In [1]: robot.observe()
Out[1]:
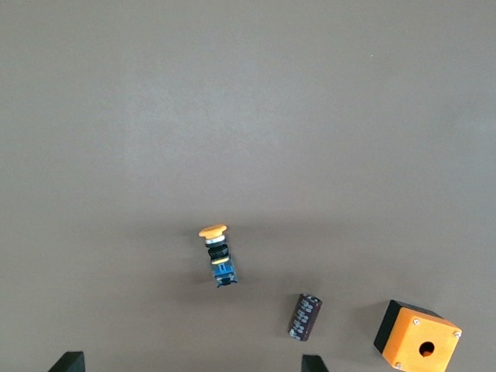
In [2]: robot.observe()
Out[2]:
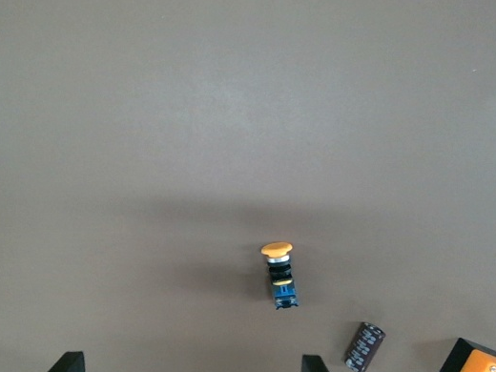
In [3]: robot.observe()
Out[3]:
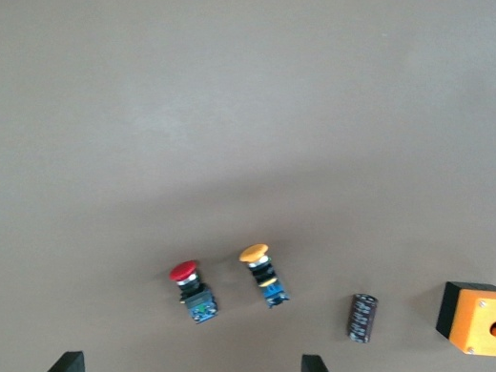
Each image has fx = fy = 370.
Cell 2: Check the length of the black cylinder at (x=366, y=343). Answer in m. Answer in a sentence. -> The longest side of the black cylinder at (x=366, y=343) is approximately 0.066 m.
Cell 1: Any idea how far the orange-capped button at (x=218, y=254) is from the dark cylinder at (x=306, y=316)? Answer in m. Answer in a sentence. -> From the orange-capped button at (x=218, y=254) to the dark cylinder at (x=306, y=316) it is 0.151 m.
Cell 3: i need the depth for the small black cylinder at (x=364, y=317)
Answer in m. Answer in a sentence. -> Seen from the camera, the small black cylinder at (x=364, y=317) lies at a depth of 0.495 m.
